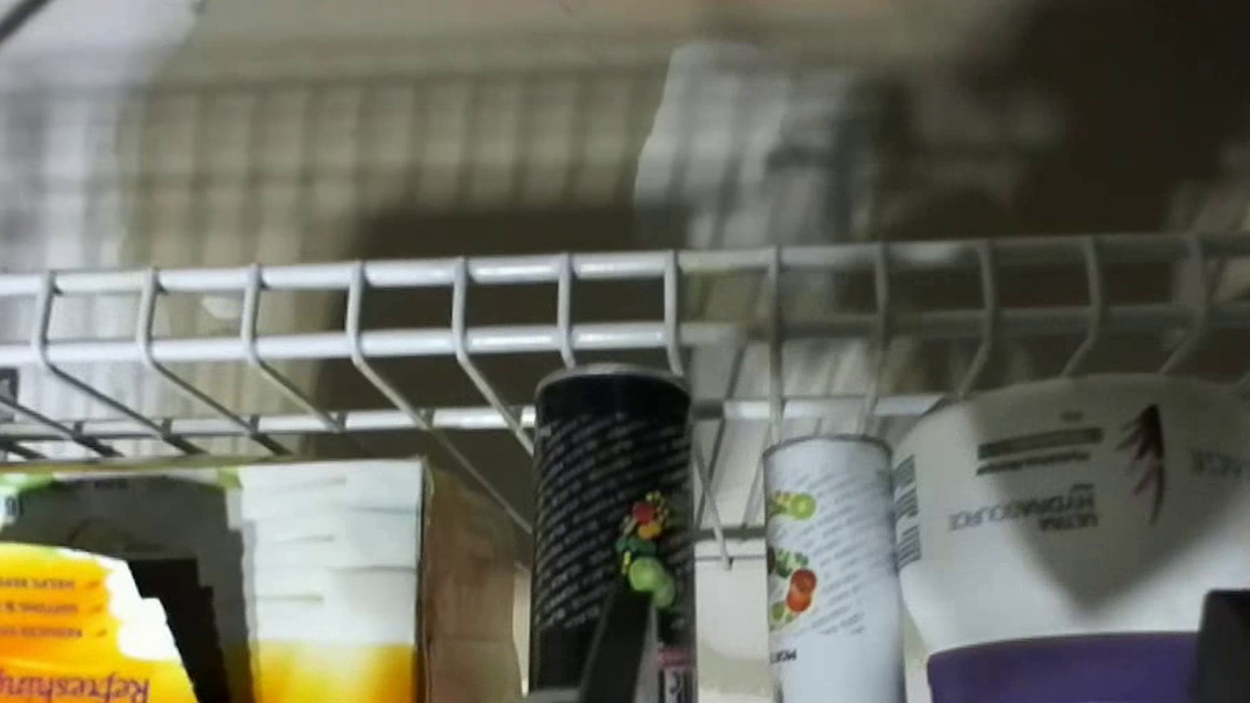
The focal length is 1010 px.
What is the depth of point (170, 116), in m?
0.649
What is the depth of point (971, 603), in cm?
26.3
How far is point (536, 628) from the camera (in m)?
0.239
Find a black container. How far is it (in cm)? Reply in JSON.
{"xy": [609, 406], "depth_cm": 24.2}
